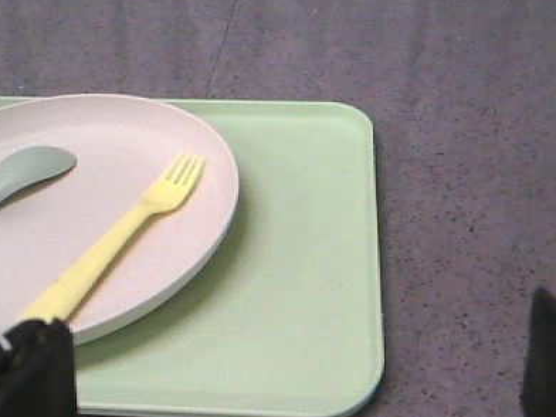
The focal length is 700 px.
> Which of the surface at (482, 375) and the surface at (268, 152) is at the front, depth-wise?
surface at (482, 375)
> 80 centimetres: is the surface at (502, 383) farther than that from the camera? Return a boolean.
False
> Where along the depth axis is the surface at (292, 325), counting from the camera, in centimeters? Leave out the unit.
36.3
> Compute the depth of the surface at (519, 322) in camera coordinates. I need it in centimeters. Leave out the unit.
36.3
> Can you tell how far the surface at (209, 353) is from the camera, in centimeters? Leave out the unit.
35.2
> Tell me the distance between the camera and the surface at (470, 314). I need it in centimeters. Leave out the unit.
36.8
